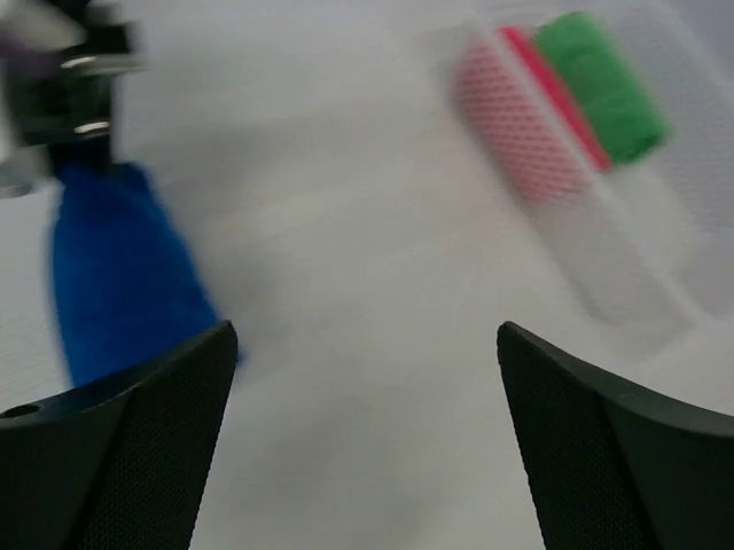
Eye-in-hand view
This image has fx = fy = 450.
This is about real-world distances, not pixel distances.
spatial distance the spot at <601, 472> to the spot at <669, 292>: 0.281 m
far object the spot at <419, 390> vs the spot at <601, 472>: The spot at <419, 390>
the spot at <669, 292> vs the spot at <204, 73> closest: The spot at <669, 292>
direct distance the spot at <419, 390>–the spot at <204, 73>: 0.311 m
